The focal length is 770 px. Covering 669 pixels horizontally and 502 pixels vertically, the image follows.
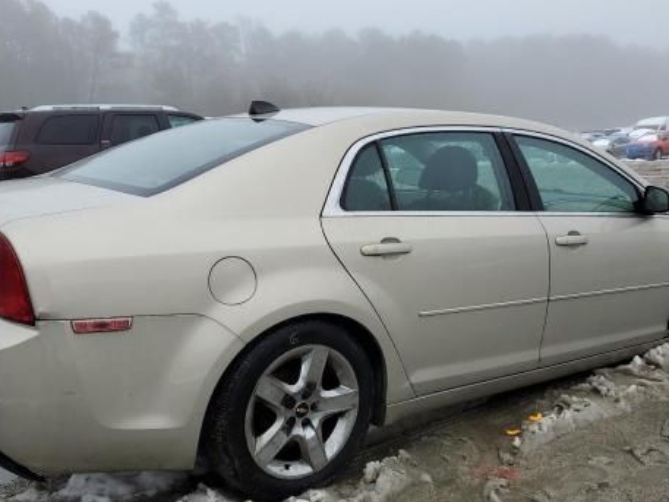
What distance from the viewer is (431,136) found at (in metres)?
3.54

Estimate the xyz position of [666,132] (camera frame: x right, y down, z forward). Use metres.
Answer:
(16.74, -5.97, 38.33)

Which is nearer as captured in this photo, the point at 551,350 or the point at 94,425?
the point at 94,425

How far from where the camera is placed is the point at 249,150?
3.13 meters

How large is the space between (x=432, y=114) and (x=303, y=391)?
4.96 feet

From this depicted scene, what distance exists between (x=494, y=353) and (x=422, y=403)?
1.47 feet

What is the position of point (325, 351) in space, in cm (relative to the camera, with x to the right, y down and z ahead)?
(-3, 39, 293)

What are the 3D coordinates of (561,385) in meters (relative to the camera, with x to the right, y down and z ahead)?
(1.26, 0.75, 4.19)

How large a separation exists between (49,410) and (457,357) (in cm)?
172

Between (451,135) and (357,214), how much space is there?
0.78m

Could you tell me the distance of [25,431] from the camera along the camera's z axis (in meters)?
2.50

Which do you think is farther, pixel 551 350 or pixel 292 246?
pixel 551 350

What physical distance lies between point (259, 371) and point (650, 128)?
54.5 m

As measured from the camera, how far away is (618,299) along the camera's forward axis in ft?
13.1

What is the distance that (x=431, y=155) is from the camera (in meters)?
3.51

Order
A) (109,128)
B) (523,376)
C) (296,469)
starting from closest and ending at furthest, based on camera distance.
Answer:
(296,469), (523,376), (109,128)

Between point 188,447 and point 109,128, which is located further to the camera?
point 109,128

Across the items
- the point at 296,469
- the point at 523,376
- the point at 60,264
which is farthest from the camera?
the point at 523,376

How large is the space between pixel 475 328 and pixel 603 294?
0.92 meters

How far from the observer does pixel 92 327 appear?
249 cm

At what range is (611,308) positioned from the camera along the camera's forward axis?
3.97 metres

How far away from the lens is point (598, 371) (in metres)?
4.35

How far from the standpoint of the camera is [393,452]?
3421 millimetres
